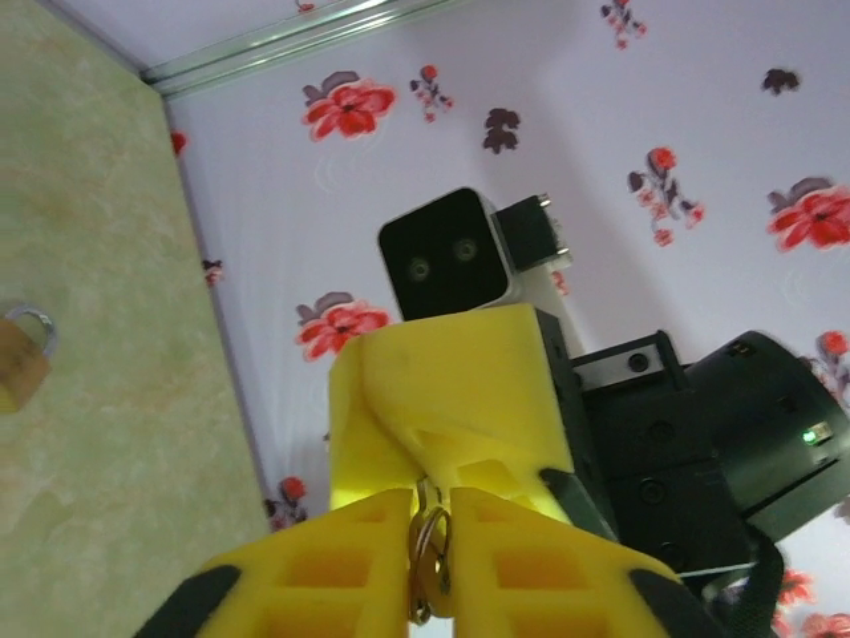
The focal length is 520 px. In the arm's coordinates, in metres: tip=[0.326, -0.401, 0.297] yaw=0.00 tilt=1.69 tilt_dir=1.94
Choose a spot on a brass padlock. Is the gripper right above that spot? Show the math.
Brass padlock: pixel (20, 362)
Going straight down, the gripper lands at: (431, 481)
Error right in the picture ≈ -0.056 m
Error up in the picture ≈ 0.219 m
Picture right, in the arm's axes = (cos(yaw), sin(yaw)) = (cos(0.00), sin(0.00)) = (1.000, 0.000)
Picture up, in the arm's axes = (-sin(yaw), cos(yaw)) = (0.000, 1.000)
Move = error right × picture right + error up × picture up = -0.056 × (1.000, 0.000) + 0.219 × (0.000, 1.000) = (-0.056, 0.219) m
Target = tip + move = (0.326, -0.401) + (-0.056, 0.219) = (0.270, -0.182) m
Distance to move = √((-0.056)² + 0.219²) = 0.226 m
Lined up (within 0.02 m)? 0.226 ≥ 0.02, so no
